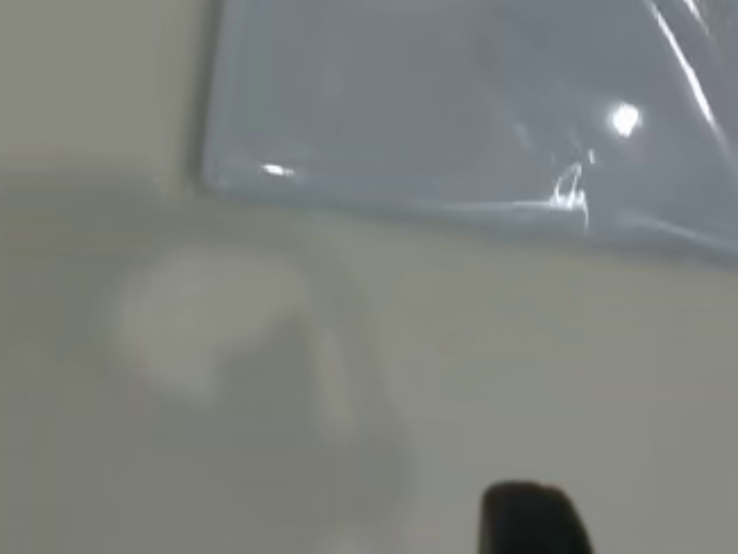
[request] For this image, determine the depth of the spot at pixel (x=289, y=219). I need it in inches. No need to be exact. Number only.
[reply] 14
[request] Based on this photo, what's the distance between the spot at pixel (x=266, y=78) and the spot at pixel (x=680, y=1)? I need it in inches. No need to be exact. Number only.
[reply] 5
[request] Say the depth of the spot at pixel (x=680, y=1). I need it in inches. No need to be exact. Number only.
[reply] 15
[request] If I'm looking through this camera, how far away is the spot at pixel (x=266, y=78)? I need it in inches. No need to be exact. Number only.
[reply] 14
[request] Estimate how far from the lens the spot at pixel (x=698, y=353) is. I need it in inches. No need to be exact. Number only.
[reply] 15
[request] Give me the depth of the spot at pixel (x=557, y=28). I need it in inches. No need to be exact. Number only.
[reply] 15
